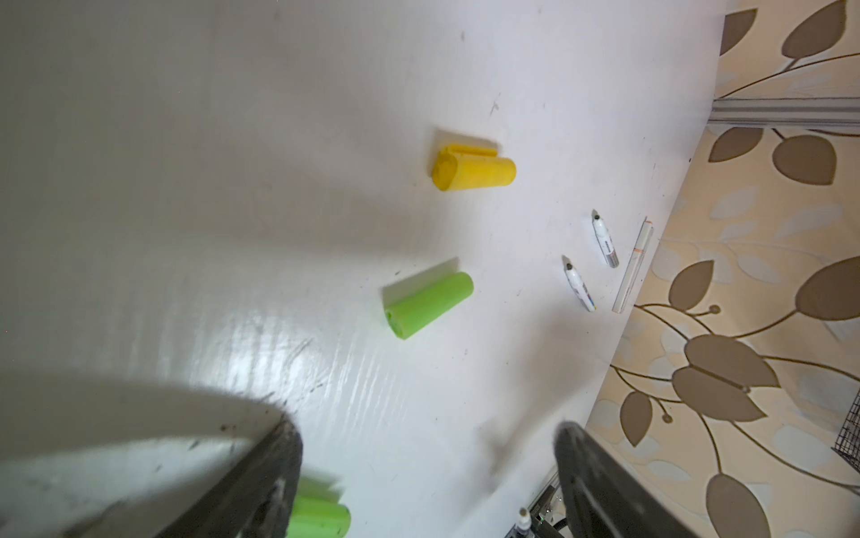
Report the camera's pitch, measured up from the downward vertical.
approximately 51°
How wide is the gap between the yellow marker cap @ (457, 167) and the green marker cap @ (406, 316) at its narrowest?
approximately 3.4cm
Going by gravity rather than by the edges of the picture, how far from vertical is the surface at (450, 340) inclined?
approximately 90°
